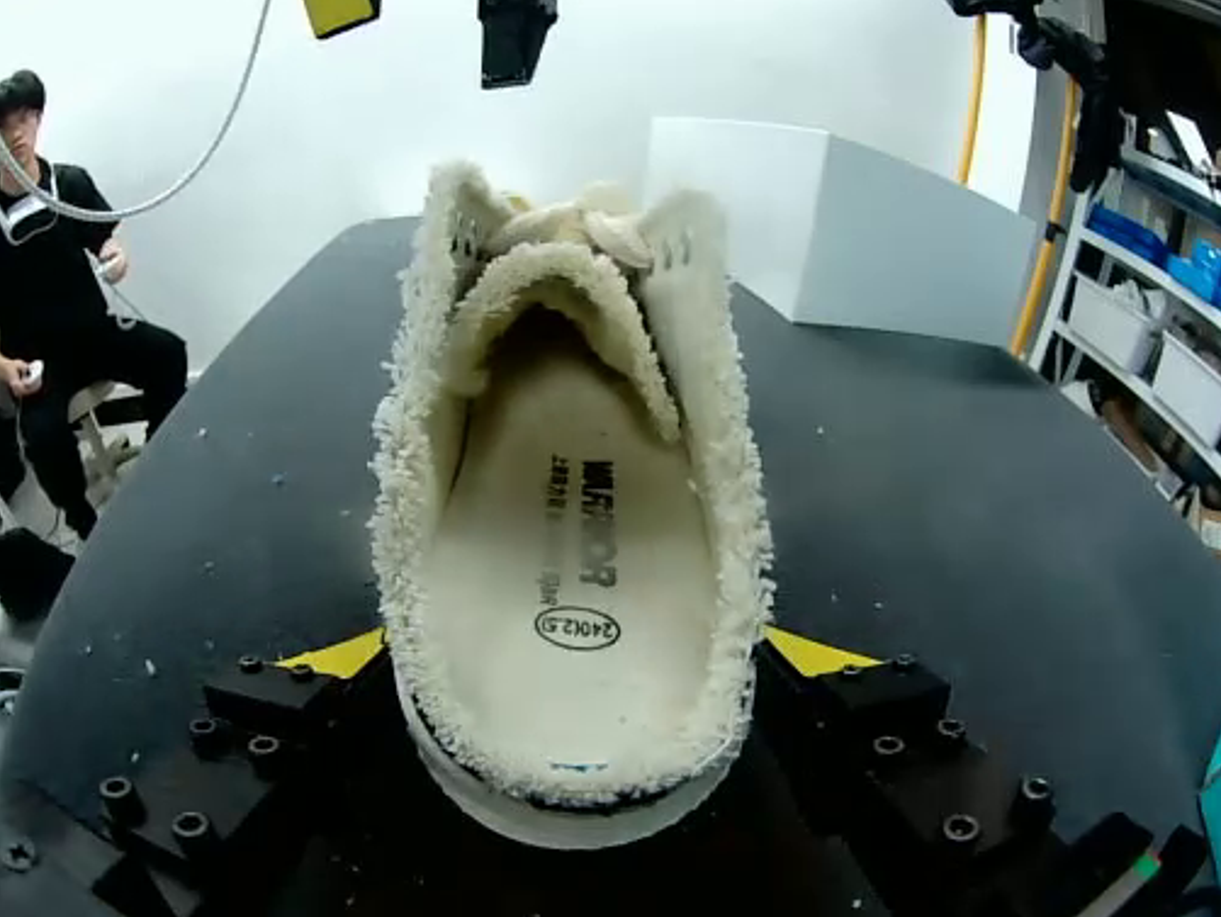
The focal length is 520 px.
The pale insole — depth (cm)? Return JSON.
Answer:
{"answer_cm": 10.9}
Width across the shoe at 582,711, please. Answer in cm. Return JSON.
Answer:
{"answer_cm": 7.1}
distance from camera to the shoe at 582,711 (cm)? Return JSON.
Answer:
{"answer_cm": 8.3}
